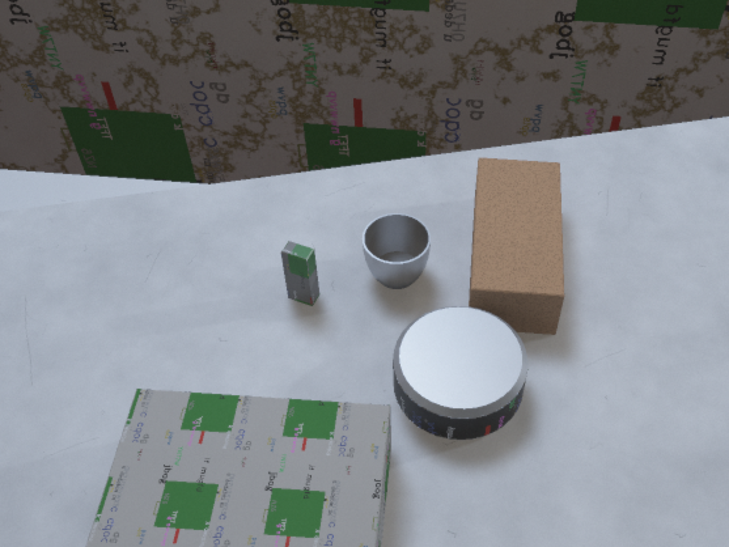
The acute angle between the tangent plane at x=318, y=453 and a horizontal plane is 0°.
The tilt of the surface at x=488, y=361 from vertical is 90°.
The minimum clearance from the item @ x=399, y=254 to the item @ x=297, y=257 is 34 mm.
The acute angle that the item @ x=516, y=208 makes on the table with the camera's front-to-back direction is 9°.
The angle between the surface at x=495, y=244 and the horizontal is 0°.
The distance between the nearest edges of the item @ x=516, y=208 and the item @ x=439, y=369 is 5 mm.
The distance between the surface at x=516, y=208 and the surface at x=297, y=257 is 158 mm.
